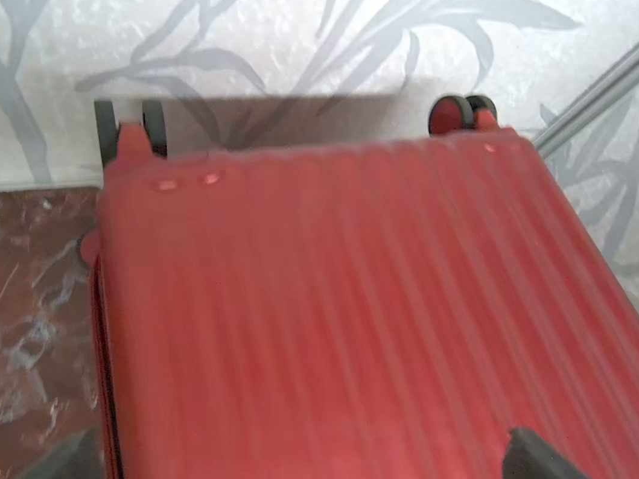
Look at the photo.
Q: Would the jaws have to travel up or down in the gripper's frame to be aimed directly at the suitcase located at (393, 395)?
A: down
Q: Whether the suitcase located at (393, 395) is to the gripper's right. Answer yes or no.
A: Yes
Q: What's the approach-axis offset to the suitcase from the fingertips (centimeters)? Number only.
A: 10.8
